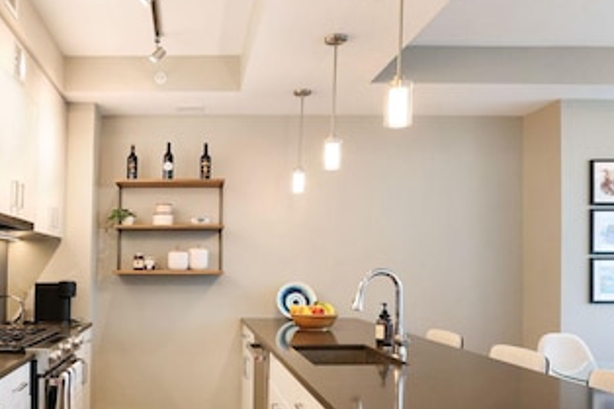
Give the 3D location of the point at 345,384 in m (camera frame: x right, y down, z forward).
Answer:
(0.12, 0.63, 1.99)

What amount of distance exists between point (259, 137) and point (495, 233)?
2178 millimetres

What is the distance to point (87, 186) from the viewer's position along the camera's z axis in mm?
4301

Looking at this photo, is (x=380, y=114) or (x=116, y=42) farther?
(x=380, y=114)

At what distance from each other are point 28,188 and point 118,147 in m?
1.50

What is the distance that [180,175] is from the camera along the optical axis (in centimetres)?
477

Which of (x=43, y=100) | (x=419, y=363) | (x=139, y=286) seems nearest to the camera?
(x=419, y=363)

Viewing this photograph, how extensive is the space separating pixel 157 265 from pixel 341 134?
193cm

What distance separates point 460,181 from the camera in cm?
526

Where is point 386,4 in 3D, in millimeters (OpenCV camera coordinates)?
(348, -945, 2998)

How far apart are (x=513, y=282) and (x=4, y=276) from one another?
4.18 metres

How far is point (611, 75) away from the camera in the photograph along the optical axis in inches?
181

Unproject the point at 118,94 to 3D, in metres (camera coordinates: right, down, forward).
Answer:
(-1.43, -0.82, 4.22)

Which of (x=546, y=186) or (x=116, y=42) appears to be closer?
(x=116, y=42)

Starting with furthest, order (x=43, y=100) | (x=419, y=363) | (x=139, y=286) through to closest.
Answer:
(x=139, y=286) → (x=43, y=100) → (x=419, y=363)

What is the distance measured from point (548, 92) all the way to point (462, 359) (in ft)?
8.95

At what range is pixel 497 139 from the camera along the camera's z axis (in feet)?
17.6

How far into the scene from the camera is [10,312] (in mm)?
3884

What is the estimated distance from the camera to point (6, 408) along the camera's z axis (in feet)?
6.79

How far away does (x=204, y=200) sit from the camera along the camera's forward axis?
4.79 meters

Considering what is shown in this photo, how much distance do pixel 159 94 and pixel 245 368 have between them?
2.17 meters

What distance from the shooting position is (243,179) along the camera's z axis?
4880 millimetres
